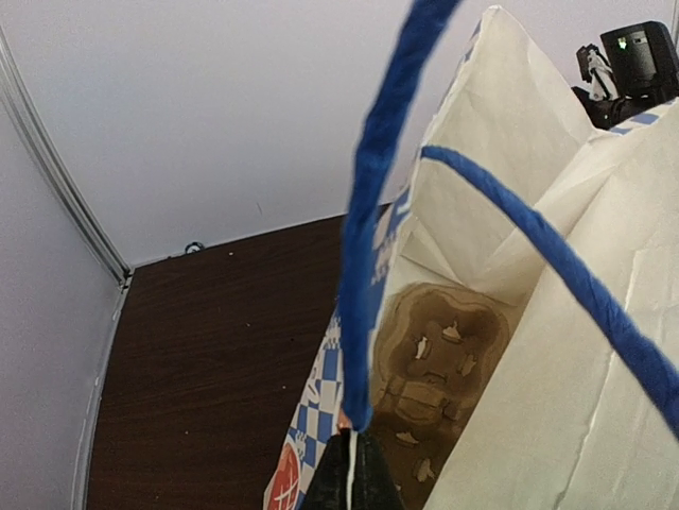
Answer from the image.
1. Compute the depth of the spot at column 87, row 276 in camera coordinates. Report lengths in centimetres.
50.9 centimetres
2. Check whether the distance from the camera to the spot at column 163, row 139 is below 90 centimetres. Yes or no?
yes
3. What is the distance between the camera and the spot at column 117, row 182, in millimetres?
497 millimetres
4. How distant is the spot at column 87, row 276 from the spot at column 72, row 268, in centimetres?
4.0 centimetres
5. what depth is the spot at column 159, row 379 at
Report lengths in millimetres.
408 millimetres
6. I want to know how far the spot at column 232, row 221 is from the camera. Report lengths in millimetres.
592 millimetres
